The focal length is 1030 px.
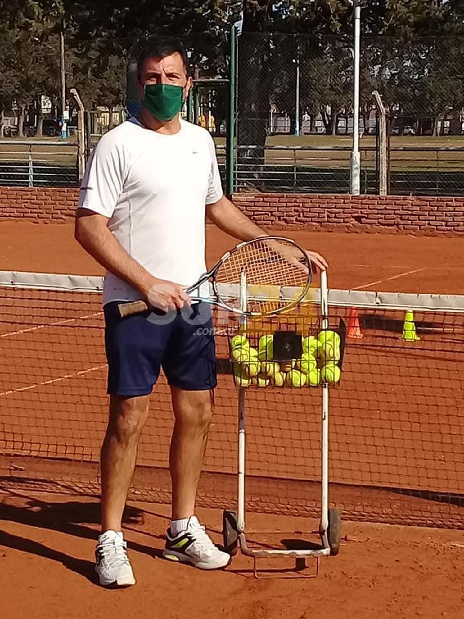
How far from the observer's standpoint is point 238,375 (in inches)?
165

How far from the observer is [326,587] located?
165 inches

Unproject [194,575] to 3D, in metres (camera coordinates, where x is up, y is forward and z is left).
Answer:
(-1.11, 4.30, 0.16)

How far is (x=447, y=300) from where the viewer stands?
5383 mm

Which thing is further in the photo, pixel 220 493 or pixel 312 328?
pixel 220 493

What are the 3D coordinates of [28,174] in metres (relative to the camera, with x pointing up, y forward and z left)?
(3.20, 24.53, 4.84)

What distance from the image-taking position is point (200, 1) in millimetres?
25762

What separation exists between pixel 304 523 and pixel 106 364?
3.93m

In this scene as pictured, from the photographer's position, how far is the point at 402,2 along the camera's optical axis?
81.8 feet

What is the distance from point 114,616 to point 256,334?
1228mm

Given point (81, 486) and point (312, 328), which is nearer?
point (312, 328)

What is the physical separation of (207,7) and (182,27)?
101 centimetres

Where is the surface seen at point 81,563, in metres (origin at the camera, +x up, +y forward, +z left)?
(-1.09, 4.44, 0.65)

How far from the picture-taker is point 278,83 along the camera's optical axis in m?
20.7

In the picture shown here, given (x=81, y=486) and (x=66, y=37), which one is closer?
(x=81, y=486)

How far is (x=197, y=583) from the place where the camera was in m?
4.23

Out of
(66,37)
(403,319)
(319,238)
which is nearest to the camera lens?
(403,319)

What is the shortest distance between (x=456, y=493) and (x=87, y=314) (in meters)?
5.78

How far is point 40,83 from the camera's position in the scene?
5784 centimetres

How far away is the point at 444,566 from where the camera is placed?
4.41 meters

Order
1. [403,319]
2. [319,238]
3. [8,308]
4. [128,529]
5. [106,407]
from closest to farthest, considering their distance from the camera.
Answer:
[128,529] < [106,407] < [403,319] < [8,308] < [319,238]

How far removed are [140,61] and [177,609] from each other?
2146mm

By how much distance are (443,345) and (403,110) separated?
12.4 meters
